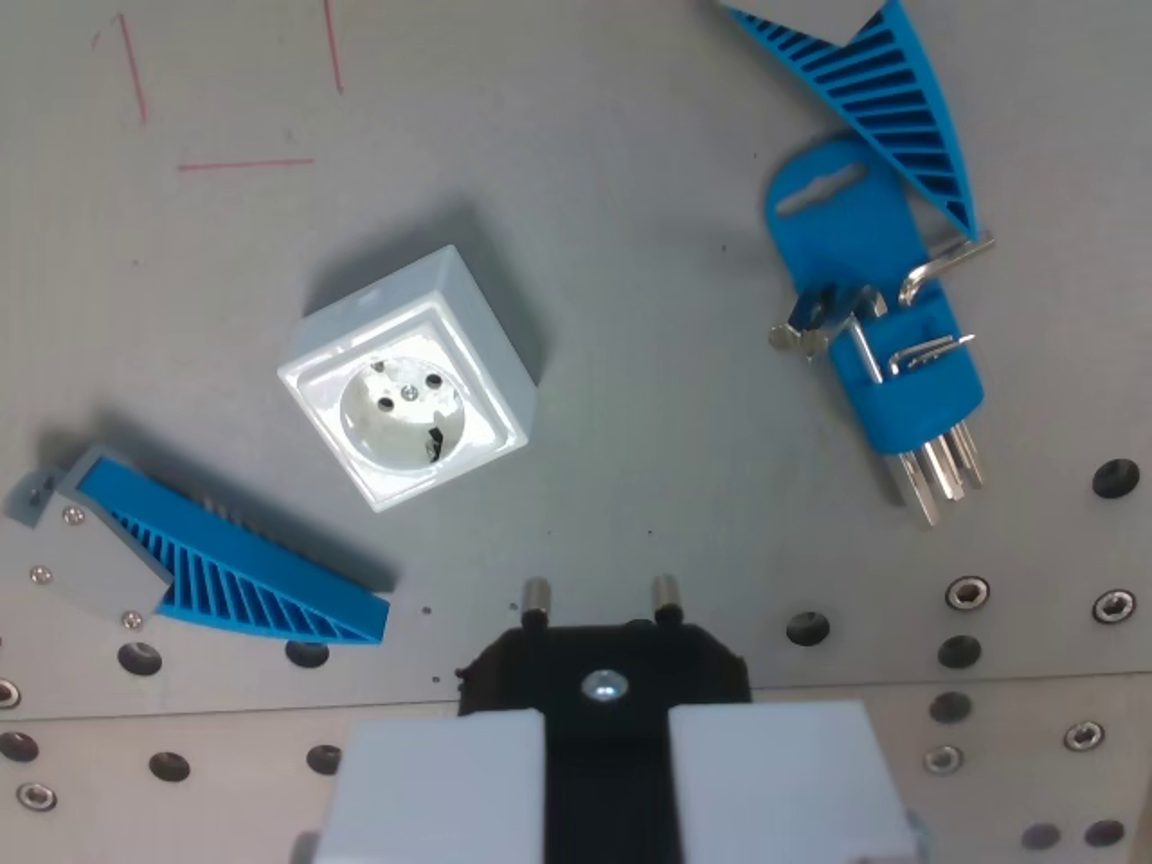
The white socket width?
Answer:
For the white socket, the width is 7.0 centimeters.
